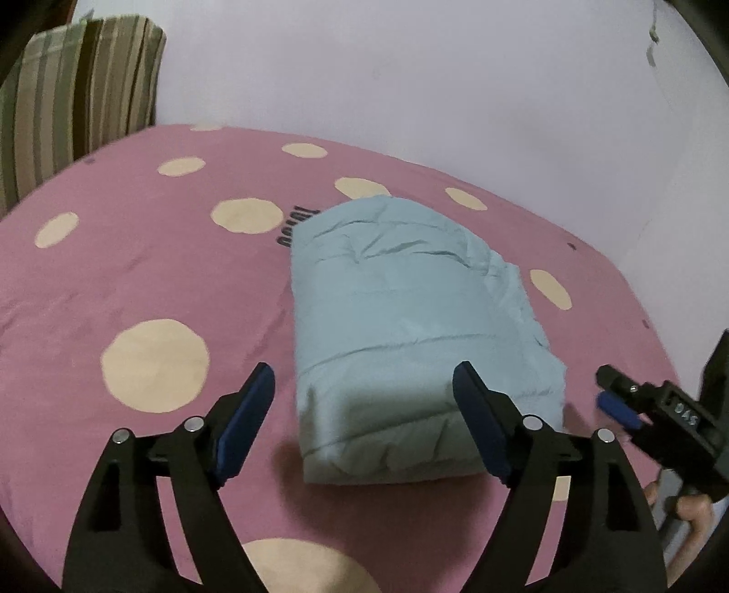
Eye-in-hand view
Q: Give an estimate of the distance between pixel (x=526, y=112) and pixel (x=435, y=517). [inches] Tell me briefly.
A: About 35.3 inches.
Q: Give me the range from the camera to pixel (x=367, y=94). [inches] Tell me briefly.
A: Looks like 24.1 inches.
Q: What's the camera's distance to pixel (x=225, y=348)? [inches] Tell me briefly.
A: Maybe 8.0 inches.
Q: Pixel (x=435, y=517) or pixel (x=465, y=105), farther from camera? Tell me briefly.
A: Looks like pixel (x=465, y=105).
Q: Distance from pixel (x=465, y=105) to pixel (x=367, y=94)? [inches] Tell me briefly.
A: Roughly 10.6 inches in a straight line.
